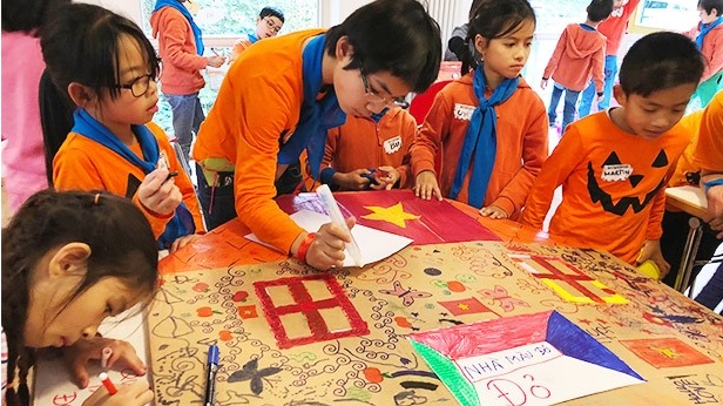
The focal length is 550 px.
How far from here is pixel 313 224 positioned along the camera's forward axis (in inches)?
47.3

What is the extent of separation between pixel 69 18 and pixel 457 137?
3.63 feet

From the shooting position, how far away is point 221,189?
1.36 metres

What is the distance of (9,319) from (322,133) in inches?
32.5

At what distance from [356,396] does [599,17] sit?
403 centimetres

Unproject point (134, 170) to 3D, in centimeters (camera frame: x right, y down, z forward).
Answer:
(-47, -7, 115)

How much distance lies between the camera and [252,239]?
3.69ft

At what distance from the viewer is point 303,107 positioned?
3.89 feet

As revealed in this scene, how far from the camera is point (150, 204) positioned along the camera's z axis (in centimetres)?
103

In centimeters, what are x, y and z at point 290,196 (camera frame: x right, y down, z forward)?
(-18, -2, 137)

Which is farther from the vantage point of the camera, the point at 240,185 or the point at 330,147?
the point at 330,147

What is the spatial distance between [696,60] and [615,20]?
3.78m

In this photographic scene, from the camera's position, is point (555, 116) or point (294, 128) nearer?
point (294, 128)

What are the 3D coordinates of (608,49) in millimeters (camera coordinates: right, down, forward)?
(2115, -1311, 4673)

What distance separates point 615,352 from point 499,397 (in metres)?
0.24

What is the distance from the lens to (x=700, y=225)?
1.44 meters

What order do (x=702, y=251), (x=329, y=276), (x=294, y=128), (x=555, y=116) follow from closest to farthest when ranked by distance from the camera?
(x=329, y=276) → (x=294, y=128) → (x=702, y=251) → (x=555, y=116)

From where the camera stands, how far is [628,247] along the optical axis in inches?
55.7

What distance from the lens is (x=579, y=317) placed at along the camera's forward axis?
0.94 meters

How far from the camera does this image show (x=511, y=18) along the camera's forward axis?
1.56 meters

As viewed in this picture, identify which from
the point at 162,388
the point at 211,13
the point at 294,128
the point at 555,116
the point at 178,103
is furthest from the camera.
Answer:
the point at 555,116

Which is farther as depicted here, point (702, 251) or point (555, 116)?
point (555, 116)

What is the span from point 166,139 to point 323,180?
493 mm
